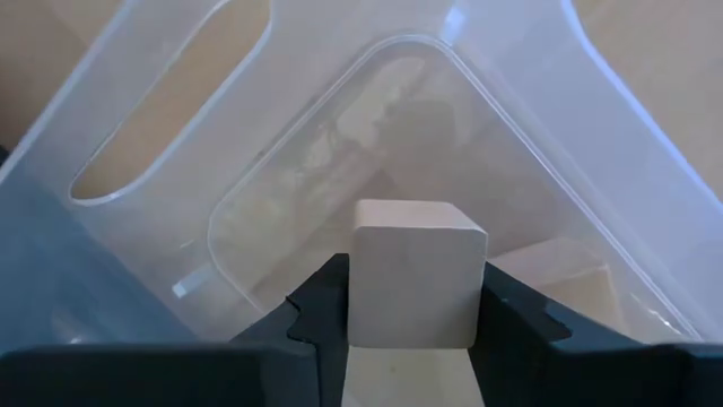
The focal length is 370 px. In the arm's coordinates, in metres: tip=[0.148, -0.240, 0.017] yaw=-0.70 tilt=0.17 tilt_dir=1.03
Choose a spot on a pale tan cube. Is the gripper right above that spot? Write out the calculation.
Pale tan cube: pixel (412, 271)
Spot straight below the gripper: (398, 271)
Error right in the picture: about 0.002 m
Error up in the picture: about 0.011 m
Picture right, in the arm's axes = (cos(yaw), sin(yaw)) = (cos(-0.70), sin(-0.70)) = (0.765, -0.644)
Picture up, in the arm's axes = (-sin(yaw), cos(yaw)) = (0.644, 0.765)
Move = error right * picture right + error up * picture up = 0.002 * (0.765, -0.644) + 0.011 * (0.644, 0.765) = (0.009, 0.007) m
Target = tip + move = (0.148, -0.240) + (0.009, 0.007) = (0.157, -0.233) m
Distance to move = sqrt(0.009^2 + 0.007^2) = 0.011 m
Lined up (within 0.02 m)? 0.011 < 0.02, so yes
